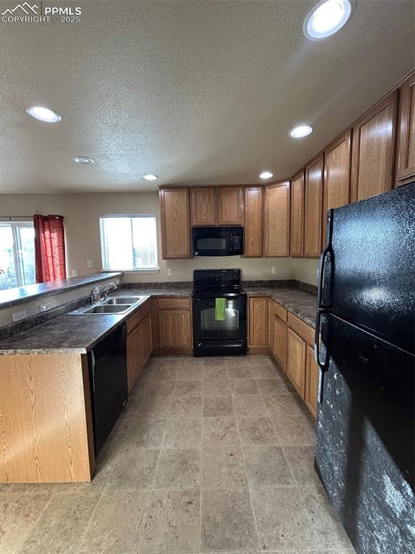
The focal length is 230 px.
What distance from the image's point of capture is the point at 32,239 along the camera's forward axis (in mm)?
3871

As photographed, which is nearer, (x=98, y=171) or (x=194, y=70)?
(x=194, y=70)

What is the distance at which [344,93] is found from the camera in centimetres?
140

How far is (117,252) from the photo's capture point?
382cm

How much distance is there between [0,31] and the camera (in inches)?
38.7

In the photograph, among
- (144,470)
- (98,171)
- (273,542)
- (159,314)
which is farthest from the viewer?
(159,314)

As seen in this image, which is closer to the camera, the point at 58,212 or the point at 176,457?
the point at 176,457

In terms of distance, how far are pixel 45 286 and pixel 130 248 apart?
163 centimetres

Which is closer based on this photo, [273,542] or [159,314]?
[273,542]

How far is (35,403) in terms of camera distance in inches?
56.3

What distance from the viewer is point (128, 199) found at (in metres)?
3.70

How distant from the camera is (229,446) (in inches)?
68.4

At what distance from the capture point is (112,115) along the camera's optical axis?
5.27ft

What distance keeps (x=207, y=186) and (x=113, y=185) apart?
1337 mm

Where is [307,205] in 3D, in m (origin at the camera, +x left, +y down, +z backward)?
(-1.12, -0.80, -2.61)

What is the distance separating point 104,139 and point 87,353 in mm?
1724

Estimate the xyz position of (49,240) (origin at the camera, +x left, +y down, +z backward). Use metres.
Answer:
(2.53, -0.58, -3.70)

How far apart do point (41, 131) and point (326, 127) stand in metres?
2.23

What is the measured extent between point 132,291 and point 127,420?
1.87 m

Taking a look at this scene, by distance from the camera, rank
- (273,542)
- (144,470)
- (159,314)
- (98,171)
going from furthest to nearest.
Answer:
(159,314), (98,171), (144,470), (273,542)

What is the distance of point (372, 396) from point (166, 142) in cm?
224

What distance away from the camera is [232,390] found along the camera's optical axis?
246 centimetres

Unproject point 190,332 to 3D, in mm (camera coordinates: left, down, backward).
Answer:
(233, 776, -3252)
